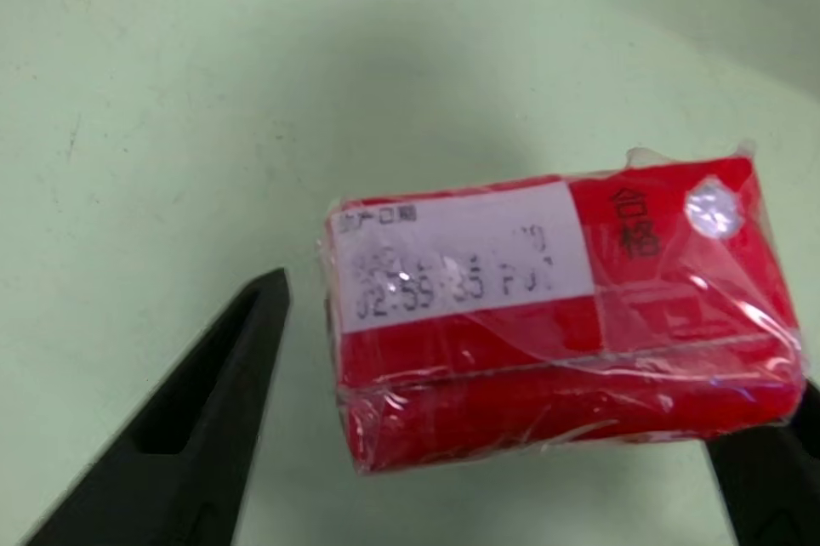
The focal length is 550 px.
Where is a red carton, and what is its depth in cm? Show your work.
Location: (556, 315)
Edges: (331, 340), (787, 288)
Size in the image = sqrt((787 - 331)^2 + (340 - 288)^2) = 459 px
Real size: about 4.6 cm
Depth = focal length * real size / size in the image = 550 * 4.6 / 459 = 5.5 cm
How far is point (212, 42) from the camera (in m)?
0.153
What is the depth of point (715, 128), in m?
0.149
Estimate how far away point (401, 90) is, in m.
0.151
